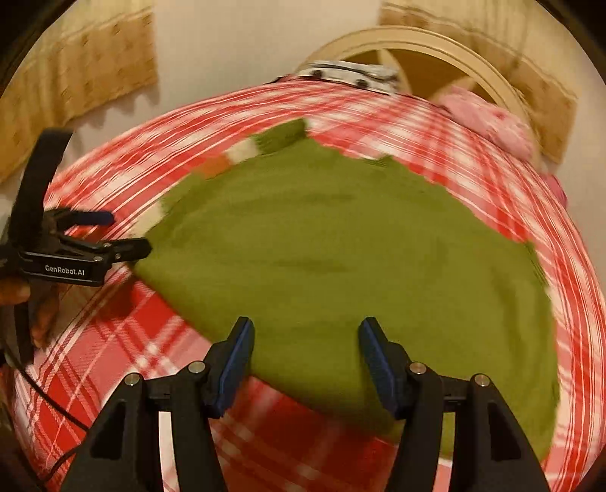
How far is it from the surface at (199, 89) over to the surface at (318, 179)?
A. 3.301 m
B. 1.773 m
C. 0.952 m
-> B
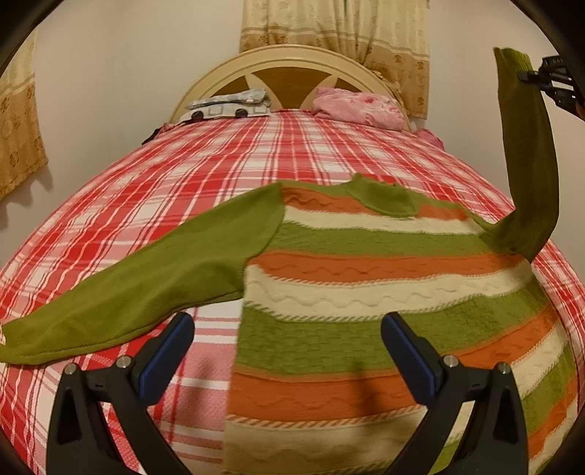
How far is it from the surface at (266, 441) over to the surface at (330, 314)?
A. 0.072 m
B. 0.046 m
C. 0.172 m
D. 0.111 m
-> D
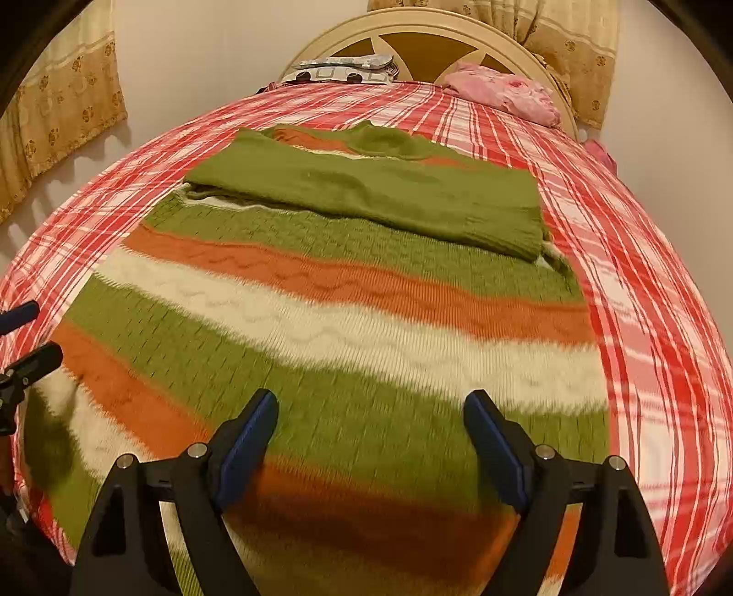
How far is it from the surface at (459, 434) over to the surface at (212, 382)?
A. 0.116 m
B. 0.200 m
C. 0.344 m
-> A
